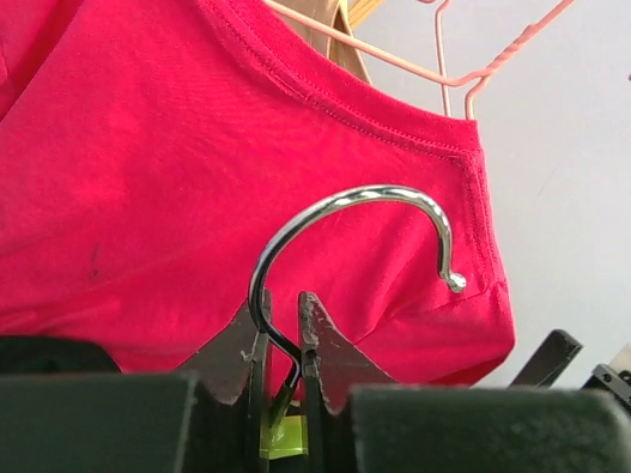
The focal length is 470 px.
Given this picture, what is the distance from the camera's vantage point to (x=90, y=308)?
363 mm

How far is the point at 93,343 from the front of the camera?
38.2 centimetres

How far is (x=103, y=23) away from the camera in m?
0.273

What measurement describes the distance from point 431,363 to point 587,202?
18.54 inches

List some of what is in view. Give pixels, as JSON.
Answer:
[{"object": "curved chrome wire hook", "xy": [353, 201]}]

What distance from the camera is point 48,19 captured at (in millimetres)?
281

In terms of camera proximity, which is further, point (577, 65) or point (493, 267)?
point (577, 65)

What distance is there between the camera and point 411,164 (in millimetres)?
294

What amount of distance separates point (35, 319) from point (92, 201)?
12.0 cm

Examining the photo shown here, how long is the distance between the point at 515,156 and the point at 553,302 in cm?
23.2

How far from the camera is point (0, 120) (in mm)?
302

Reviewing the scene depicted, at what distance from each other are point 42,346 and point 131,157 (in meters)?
0.167

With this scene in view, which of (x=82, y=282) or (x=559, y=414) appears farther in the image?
(x=82, y=282)

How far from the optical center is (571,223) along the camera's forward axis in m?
0.694

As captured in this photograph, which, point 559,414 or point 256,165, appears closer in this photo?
point 559,414

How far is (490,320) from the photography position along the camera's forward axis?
32.3 cm

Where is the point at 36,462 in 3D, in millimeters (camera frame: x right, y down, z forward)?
(-19, 15, 30)

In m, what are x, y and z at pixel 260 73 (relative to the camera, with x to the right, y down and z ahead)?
(-0.033, -0.098, 0.279)
